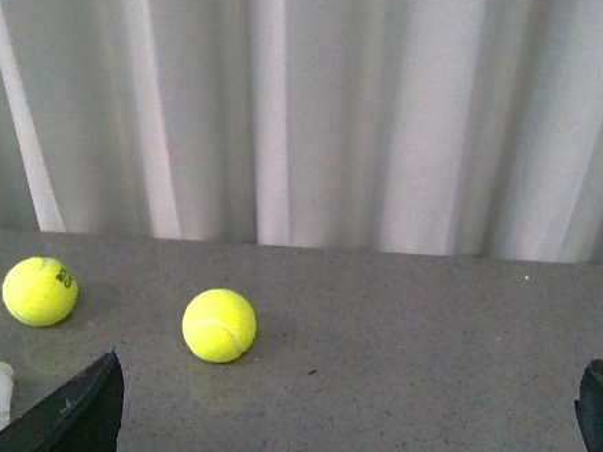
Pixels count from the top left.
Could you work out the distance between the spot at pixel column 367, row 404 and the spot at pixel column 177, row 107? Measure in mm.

381

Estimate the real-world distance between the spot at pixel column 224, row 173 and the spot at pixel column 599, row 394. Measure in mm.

626

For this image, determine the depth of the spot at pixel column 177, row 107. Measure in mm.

622

